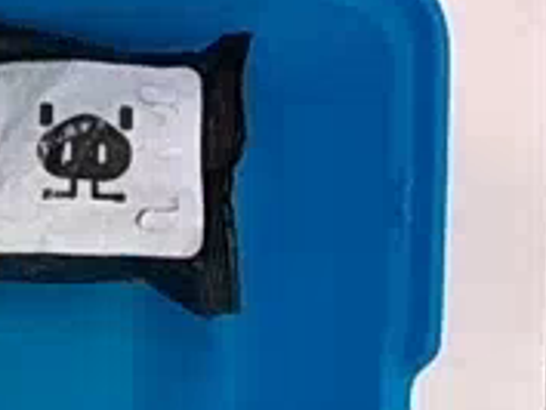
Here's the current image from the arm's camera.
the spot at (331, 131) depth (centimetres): 22
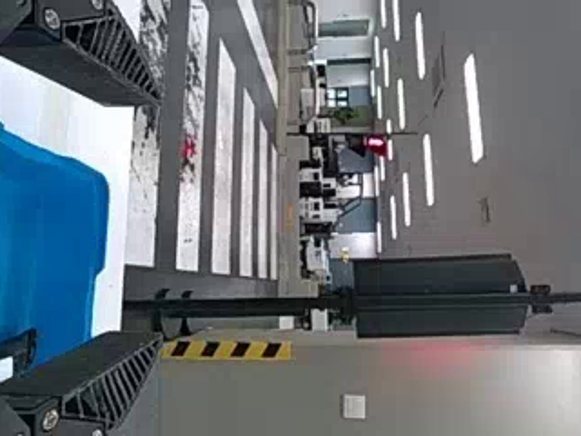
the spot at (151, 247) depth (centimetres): 237
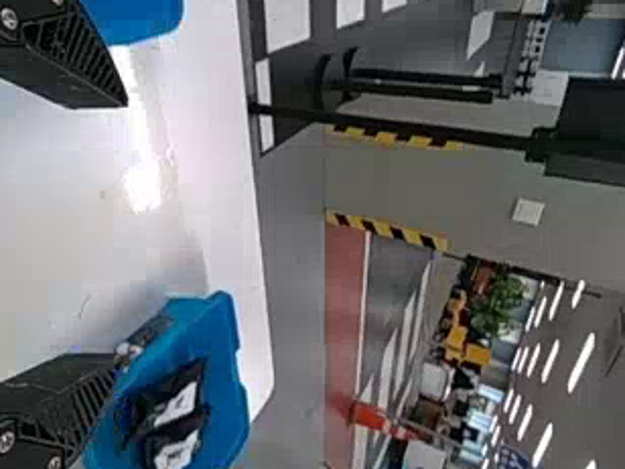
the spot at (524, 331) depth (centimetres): 989
